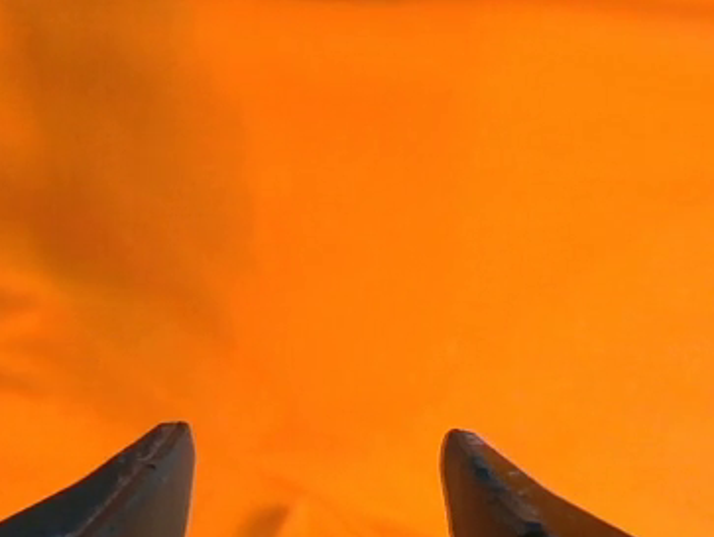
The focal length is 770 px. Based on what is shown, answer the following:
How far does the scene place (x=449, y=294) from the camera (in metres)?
0.24

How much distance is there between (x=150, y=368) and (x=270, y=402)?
0.124 feet

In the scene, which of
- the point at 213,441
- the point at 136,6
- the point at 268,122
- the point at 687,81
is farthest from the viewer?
the point at 687,81

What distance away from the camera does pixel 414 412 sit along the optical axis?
0.819 feet

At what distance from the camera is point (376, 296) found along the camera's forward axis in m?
0.23

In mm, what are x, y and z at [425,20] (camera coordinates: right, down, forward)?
(18, -66, 213)

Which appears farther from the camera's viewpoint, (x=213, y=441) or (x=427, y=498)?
(x=427, y=498)

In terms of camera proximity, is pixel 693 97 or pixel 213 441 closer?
pixel 213 441

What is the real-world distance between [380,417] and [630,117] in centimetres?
12.3

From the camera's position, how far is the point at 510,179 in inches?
9.45

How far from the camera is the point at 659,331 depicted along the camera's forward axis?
28.5cm

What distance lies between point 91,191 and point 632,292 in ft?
0.60

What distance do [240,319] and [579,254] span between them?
0.12m

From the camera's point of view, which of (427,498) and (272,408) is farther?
(427,498)

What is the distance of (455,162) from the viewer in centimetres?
23.0

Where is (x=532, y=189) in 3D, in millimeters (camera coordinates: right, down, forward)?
(54, -24, 244)

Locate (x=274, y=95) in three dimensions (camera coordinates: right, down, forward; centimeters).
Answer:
(-2.2, -4.4, 20.3)

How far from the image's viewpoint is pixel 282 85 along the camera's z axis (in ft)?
0.67

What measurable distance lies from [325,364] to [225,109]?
3.17 inches

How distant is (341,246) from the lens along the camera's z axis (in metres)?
0.22

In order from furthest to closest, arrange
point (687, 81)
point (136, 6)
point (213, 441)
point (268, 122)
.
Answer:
point (687, 81) → point (213, 441) → point (268, 122) → point (136, 6)

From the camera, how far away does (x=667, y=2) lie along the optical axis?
0.24 m

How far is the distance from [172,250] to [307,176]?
0.04m
